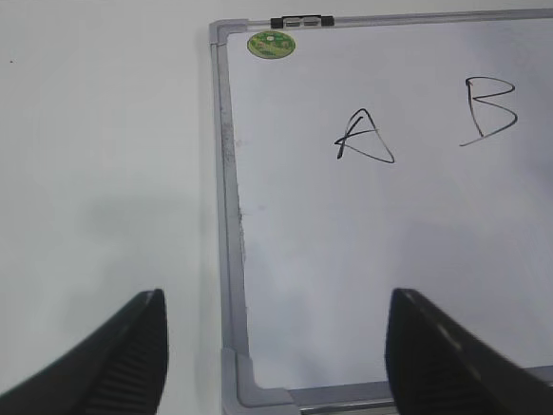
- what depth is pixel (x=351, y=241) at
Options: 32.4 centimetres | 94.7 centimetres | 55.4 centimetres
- 32.4 centimetres
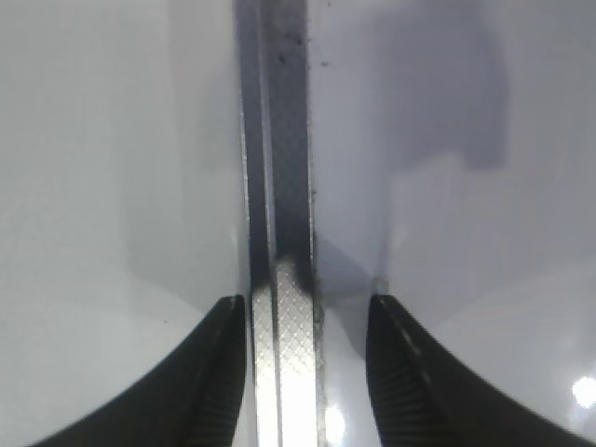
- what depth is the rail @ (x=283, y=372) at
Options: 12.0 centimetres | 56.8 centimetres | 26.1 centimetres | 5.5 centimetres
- 12.0 centimetres
